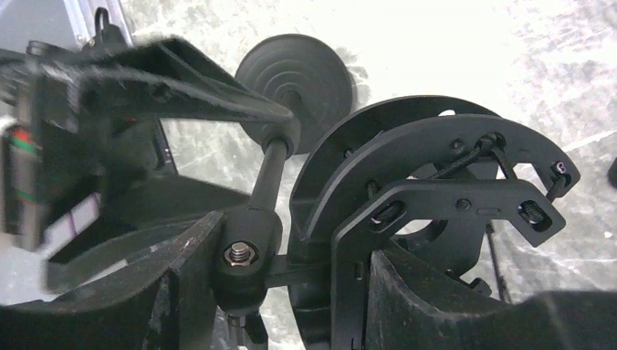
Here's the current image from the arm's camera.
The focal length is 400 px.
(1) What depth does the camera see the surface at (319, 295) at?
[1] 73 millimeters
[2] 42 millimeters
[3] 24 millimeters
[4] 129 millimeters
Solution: [4] 129 millimeters
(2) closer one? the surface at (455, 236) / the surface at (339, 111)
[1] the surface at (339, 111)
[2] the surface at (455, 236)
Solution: [2] the surface at (455, 236)
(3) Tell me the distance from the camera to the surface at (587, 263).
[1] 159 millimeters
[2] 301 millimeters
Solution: [2] 301 millimeters
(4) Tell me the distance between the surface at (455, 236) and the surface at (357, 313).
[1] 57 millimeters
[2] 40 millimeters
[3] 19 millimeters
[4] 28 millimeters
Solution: [2] 40 millimeters
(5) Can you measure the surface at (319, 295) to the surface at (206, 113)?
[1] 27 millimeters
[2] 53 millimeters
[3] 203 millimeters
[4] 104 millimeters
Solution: [4] 104 millimeters
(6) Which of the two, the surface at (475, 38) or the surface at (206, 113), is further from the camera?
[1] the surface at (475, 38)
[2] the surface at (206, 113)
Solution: [1] the surface at (475, 38)
